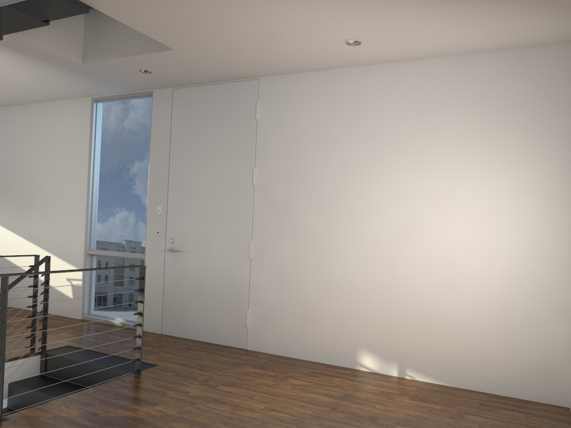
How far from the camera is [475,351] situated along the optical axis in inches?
126

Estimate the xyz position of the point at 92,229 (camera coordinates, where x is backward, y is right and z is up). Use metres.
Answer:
(-4.92, -1.92, -0.02)

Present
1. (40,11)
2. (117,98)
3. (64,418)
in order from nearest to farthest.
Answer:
(64,418) → (40,11) → (117,98)

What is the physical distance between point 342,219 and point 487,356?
1331mm

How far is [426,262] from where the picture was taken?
3.35 meters

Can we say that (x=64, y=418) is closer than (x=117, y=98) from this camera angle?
Yes

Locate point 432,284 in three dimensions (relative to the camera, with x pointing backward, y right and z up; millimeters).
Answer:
(-3330, 990, -388)

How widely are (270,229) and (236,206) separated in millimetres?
369

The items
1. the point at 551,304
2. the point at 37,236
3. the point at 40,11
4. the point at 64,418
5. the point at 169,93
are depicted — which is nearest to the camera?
the point at 64,418

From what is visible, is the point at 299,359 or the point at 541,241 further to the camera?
the point at 299,359

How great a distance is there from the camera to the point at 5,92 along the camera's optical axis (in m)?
4.87

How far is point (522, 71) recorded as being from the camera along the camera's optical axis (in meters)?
3.11

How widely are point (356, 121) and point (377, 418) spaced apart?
6.67 ft

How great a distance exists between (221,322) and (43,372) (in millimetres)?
1358

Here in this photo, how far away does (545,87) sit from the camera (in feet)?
10.0

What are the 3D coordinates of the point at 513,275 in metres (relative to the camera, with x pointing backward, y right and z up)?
(-3.11, 1.43, -0.30)

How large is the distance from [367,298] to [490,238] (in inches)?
36.4

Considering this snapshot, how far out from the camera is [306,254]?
376 centimetres

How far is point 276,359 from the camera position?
147 inches

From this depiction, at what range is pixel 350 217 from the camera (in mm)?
3609

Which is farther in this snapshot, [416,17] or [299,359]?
[299,359]

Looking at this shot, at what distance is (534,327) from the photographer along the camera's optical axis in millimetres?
3045

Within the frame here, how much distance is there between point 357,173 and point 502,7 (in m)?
1.40
